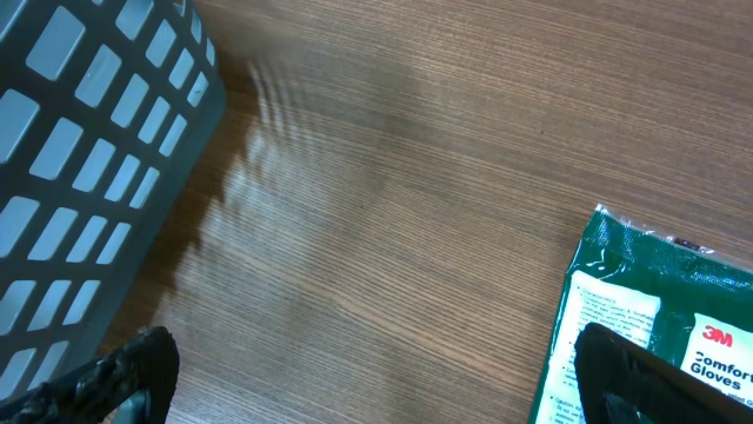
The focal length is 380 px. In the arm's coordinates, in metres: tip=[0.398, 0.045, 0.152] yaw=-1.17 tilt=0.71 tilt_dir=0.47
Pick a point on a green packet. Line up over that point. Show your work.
Green packet: at (652, 286)
Going straight down, the gripper lands at: (392, 326)
Error right in the image ≈ 0.162 m
Error up in the image ≈ 0.024 m
Image right, in the arm's axes = (cos(yaw), sin(yaw)) = (cos(-1.17), sin(-1.17)) = (0.390, -0.921)
Image up, in the arm's axes = (-sin(yaw), cos(yaw)) = (0.921, 0.390)
Move = error right × image right + error up × image up = 0.162 × (0.390, -0.921) + 0.024 × (0.921, 0.390) = (0.085, -0.140) m
New position = tip + move = (0.398, 0.045) + (0.085, -0.140) = (0.483, -0.095) m
Length of the move = √(0.085² + (-0.140)²) = 0.164 m
Lined up before moving (within 0.02 m)? 0.164 ≥ 0.02, so no
